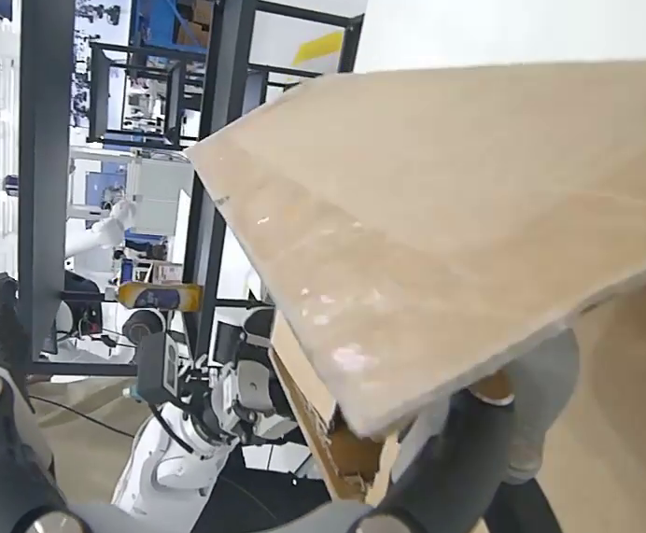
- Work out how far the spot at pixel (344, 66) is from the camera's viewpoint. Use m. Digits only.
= 1.155
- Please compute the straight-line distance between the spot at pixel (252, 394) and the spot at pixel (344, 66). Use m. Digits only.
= 0.949
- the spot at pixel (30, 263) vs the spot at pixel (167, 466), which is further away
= spot at pixel (30, 263)
